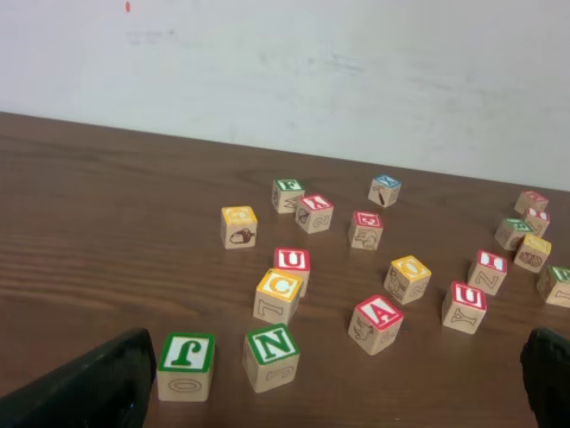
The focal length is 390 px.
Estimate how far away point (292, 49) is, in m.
0.547
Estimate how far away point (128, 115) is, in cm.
57.4
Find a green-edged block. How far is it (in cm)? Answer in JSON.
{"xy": [270, 339], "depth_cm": 26.2}
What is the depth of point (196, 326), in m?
0.297
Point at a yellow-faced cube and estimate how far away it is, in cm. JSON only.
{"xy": [239, 218], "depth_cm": 37.5}
